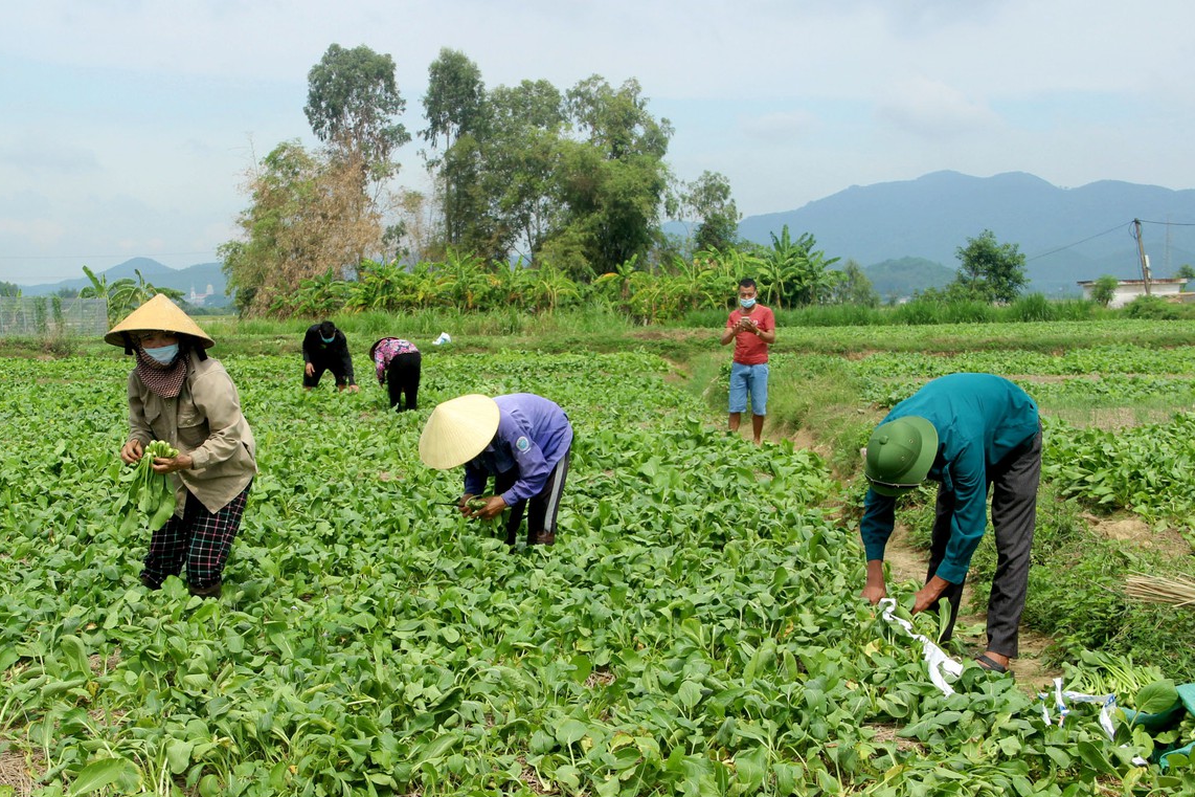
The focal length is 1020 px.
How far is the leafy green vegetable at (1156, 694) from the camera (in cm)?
382.8
